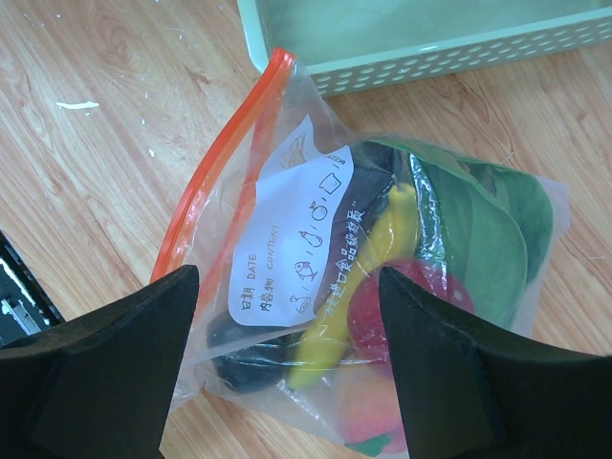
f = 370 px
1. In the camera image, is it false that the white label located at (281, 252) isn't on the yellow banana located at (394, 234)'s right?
no
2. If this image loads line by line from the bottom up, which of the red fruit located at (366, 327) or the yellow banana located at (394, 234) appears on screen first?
the red fruit
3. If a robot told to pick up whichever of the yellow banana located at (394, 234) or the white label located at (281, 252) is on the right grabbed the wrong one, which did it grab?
the white label
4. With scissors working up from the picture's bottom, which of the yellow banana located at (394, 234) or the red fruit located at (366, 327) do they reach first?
the red fruit
